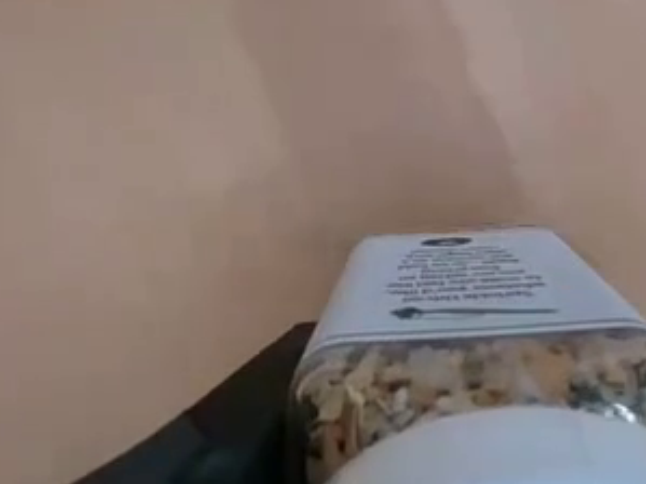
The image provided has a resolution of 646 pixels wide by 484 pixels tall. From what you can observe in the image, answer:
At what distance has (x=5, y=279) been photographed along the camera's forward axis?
20.0 cm

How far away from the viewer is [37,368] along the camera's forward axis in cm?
19.9

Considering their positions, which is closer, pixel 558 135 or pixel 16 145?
pixel 558 135

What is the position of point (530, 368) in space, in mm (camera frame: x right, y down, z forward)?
(20, 12, 66)

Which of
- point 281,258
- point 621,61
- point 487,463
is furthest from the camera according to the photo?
point 281,258

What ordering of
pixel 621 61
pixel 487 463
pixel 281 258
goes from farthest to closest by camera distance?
pixel 281 258 → pixel 621 61 → pixel 487 463

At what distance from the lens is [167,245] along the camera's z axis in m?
0.189

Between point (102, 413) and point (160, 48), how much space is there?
0.098 m

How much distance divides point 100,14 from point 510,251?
0.131 meters

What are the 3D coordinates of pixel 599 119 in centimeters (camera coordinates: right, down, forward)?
(6.6, -2.9, 16.3)

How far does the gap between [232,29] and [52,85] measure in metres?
0.051

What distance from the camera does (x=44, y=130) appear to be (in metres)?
0.194

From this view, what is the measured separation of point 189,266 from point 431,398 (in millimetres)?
131

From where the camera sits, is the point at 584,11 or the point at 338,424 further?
the point at 584,11

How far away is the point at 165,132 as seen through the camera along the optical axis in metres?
0.187

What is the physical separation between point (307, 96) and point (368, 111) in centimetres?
1.6

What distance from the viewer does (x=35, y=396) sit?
0.200 meters

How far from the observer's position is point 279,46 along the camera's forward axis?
179 mm

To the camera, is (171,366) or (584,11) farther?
(171,366)

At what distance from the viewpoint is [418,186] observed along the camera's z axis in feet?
0.568

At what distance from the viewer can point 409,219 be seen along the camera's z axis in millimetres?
174

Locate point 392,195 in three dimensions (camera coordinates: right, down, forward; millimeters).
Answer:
(17, -12, 175)
